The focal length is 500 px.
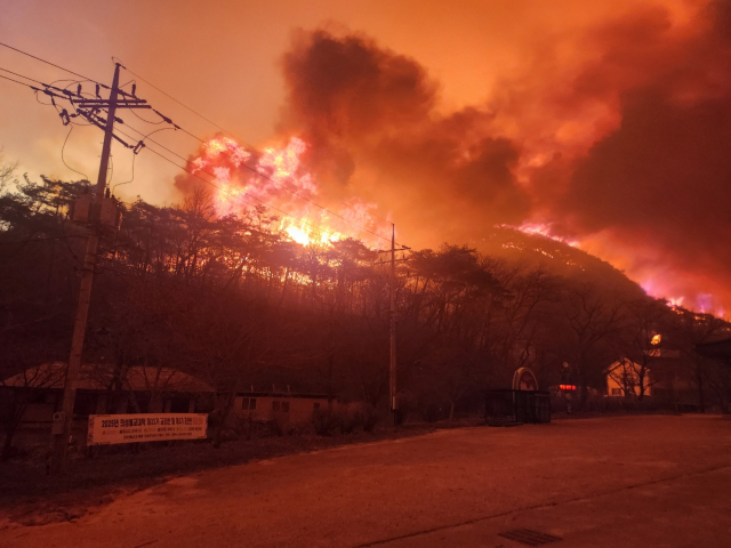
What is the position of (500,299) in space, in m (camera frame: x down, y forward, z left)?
(2.57, 49.53, -13.52)

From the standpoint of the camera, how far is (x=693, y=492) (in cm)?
973

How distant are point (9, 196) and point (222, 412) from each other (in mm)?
35059

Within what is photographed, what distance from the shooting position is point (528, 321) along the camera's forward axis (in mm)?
57000

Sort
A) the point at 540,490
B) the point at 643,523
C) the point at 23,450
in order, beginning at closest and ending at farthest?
the point at 643,523 < the point at 540,490 < the point at 23,450

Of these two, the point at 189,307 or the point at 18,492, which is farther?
the point at 189,307

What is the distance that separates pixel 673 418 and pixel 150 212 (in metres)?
45.7

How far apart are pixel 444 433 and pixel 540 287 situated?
3374 cm

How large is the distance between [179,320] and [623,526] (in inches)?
640

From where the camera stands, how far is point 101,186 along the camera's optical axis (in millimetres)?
14117

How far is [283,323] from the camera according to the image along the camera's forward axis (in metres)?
25.2

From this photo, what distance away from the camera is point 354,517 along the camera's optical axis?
841 cm

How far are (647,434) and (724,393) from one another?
111 feet

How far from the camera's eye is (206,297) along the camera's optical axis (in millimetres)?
23391

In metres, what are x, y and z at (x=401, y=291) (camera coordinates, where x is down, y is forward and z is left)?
(1.68, 46.97, -3.41)

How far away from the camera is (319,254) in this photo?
161 feet

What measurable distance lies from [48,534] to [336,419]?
50.7 ft

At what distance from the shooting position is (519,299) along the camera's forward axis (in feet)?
187

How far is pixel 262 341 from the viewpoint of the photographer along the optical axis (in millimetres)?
19656

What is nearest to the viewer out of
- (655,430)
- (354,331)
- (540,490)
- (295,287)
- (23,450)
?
(540,490)

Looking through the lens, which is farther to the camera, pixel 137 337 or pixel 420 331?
pixel 420 331

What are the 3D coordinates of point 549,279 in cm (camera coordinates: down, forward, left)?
(57, 5500, -2046)

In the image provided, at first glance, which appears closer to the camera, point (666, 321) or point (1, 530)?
point (1, 530)
